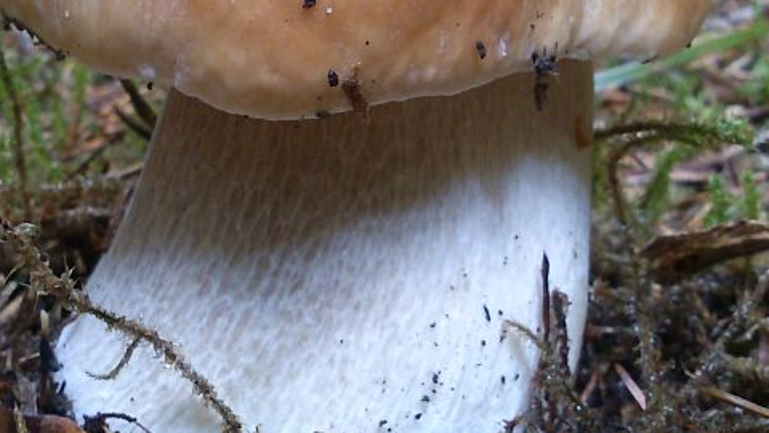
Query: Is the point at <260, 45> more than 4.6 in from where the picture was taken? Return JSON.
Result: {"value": true}
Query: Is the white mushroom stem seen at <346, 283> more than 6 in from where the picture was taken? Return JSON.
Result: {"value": true}
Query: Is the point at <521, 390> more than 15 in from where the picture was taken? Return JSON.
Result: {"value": false}
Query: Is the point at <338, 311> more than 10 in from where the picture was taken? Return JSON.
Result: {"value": false}
